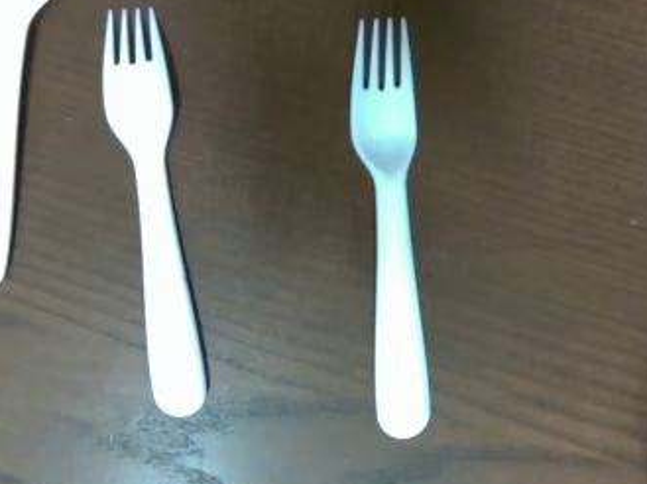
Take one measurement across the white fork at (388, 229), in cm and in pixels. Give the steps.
Real size: about 16.4 cm
Opposite edges: (378, 23), (399, 437)
Size in pixels = sqrt((399 - 378)^2 + (437 - 23)^2) = 415 px
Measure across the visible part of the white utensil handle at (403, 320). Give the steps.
Real size: about 10.3 cm
Opposite edges: (403, 183), (403, 437)
Size in pixels = 437 - 183 = 254 px
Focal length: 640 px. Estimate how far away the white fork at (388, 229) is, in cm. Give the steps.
Distance = focal length * real size / size in pixels = 640 * 16.4 / 415 = 25.3 cm
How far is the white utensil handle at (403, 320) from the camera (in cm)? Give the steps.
Distance = focal length * real size / size in pixels = 640 * 10.3 / 254 = 26.0 cm
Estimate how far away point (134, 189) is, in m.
0.252
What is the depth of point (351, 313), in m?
0.260
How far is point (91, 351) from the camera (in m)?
0.260
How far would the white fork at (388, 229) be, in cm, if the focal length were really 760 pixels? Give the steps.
Distance = focal length * real size / size in pixels = 760 * 16.4 / 415 = 30.0 cm
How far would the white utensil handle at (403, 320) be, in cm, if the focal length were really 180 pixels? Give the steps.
Distance = focal length * real size / size in pixels = 180 * 10.3 / 254 = 7.3 cm
